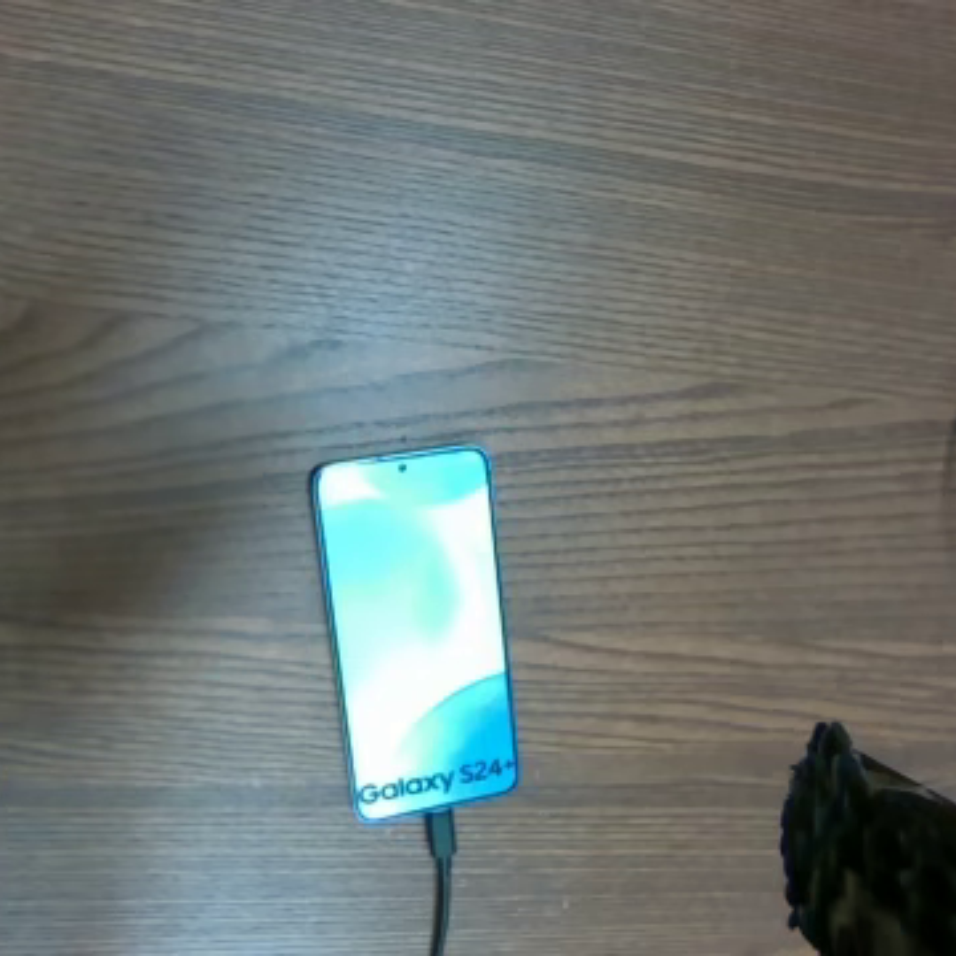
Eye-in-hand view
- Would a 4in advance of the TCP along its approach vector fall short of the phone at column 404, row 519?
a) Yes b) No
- a)
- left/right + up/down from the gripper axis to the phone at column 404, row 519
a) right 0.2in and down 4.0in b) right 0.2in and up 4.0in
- a)
